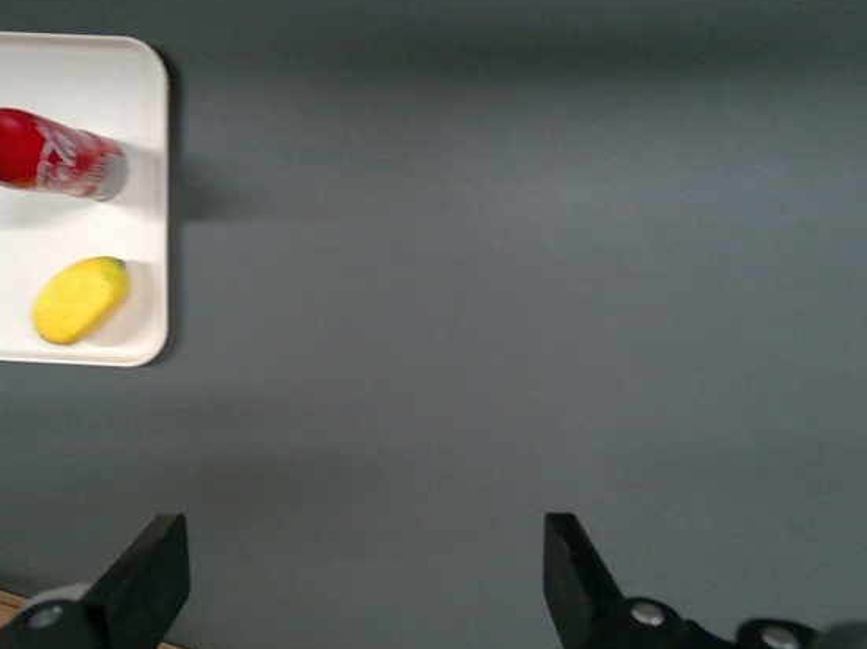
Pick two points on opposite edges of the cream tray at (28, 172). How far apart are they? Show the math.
Real span: about 26.8 cm
Opposite edges: (28, 33), (28, 360)
Apparent span = 360 - 33 = 327 px
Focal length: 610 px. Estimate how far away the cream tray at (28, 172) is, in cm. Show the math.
Depth = focal length * real span / apparent span = 610 * 26.8 / 327 = 50.0 cm
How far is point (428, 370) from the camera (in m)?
0.515
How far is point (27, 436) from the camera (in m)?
0.524
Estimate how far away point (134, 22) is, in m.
0.482
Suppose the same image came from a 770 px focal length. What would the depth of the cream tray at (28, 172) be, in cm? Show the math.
Depth = focal length * real span / apparent span = 770 * 26.8 / 327 = 63.1 cm
